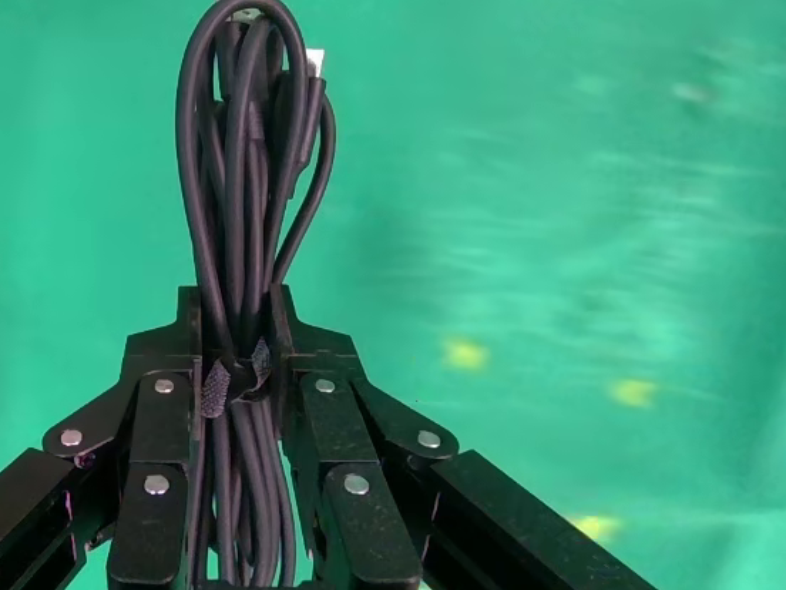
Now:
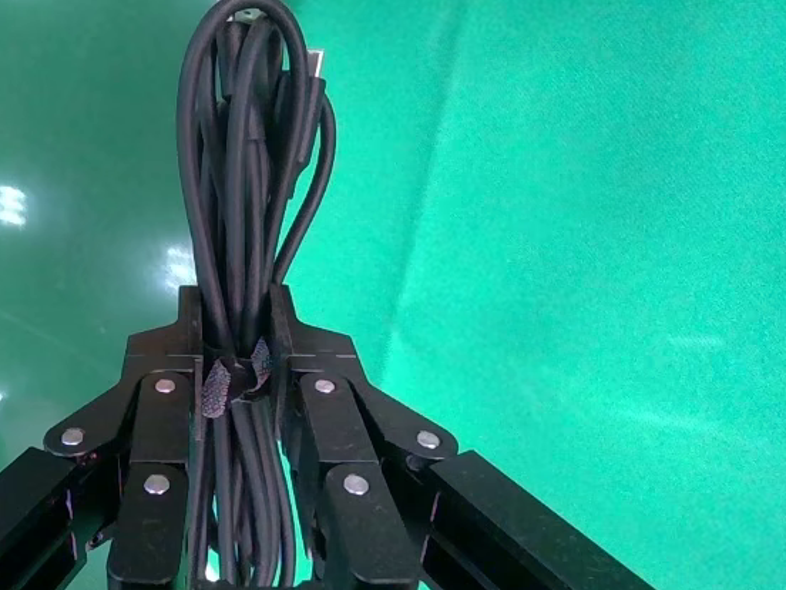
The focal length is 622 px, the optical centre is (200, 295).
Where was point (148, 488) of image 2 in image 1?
on the gripper
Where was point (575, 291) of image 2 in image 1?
hidden
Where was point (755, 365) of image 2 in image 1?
[409, 367]
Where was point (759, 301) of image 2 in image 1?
[406, 306]
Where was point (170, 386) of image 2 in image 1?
on the gripper
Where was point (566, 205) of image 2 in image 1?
hidden
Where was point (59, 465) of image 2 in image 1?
on the gripper
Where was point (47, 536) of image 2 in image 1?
on the gripper
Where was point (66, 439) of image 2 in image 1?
on the gripper
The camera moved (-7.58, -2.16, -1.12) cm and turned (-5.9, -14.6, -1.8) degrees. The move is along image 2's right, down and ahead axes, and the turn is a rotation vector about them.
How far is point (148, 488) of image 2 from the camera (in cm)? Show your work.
Match in image 1: it moves with the camera, so can't triangulate
Depth ≈ 9.4 cm
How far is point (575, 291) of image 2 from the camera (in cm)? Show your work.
Match in image 1: hidden, so can't triangulate
Depth ≈ 30.4 cm
